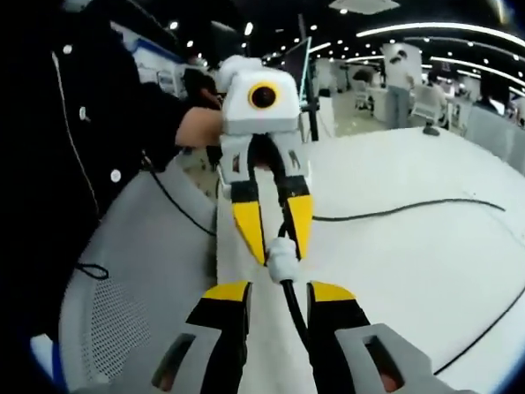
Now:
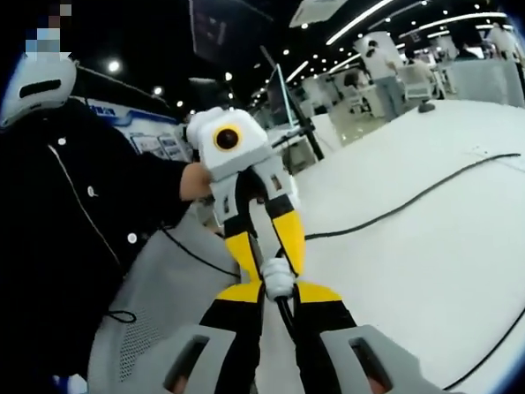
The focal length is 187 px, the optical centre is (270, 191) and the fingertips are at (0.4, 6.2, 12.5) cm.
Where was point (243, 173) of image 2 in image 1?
[258, 137]
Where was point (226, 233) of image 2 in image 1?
[232, 196]
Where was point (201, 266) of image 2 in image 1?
[180, 217]
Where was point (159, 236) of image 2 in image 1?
[145, 177]
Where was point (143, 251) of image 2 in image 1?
[124, 190]
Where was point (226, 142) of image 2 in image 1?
[261, 100]
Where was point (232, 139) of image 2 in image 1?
[268, 98]
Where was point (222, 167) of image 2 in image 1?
[243, 123]
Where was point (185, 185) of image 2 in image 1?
[185, 129]
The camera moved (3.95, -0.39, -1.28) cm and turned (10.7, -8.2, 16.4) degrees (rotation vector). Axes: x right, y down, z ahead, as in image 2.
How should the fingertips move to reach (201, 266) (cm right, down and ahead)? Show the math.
Match in image 1: (180, 217)
Lens distortion: too large to triangulate
Estimated depth ≈ 29.9 cm
Right of the camera ≈ -12.3 cm
Down from the camera ≈ 13.4 cm
From the fingertips = (right, down, depth) - fingertips = (-12.3, 13.4, 29.9) - (0.4, 6.2, 12.5) = (-12.7, 7.2, 17.4) cm
Between the fingers? no
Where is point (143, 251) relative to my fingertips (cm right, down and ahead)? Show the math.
Match in image 1: (124, 190)
Lens distortion: significant, but it mostly cancels in the depth
With the camera's turn undone = (124, 190) rotated by (-10.7, 8.2, -16.4) degrees = (169, 259)
Shift in x = 169 - 143 = 26 px
Pixels from centre = 169 - 270 = -101 px
Depth = (focal length · move right - pixels from centre · move ahead) / shift = (187 · 3.95 - (-101) · (-1.28)) / 26 = (738.65 - 129.28) / 26 = 609.37 / 26 = 23.4 cm
Right of the camera ≈ -20.0 cm
Down from the camera ≈ 9.5 cm
From the fingertips = (right, down, depth) - fingertips = (-20.0, 9.5, 23.4) - (0.4, 6.2, 12.5) = (-20.4, 3.3, 10.9) cm
Between the fingers? no
